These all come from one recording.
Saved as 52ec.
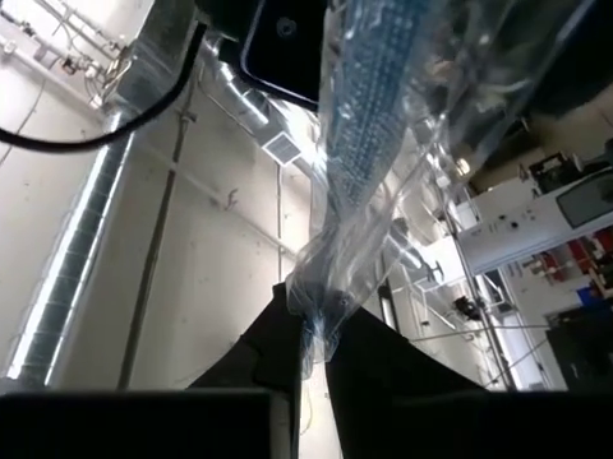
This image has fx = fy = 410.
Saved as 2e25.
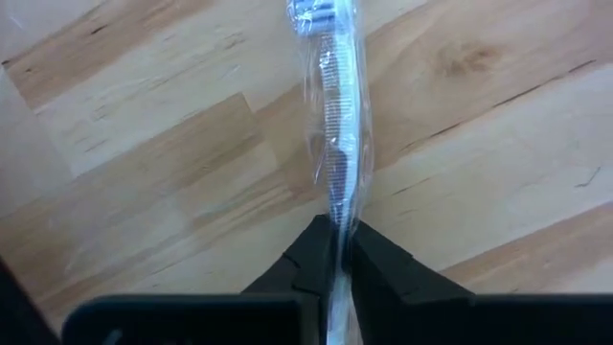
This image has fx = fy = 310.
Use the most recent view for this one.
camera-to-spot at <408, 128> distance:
0.3 ft
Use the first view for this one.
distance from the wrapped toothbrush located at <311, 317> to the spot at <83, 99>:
8.8 ft
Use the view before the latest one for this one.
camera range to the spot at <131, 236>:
7.2 ft
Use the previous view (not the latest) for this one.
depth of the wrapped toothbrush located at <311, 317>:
0.3 ft
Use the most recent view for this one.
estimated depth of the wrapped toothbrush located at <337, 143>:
0.3 ft
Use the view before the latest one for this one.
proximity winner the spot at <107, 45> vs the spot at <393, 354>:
the spot at <393, 354>
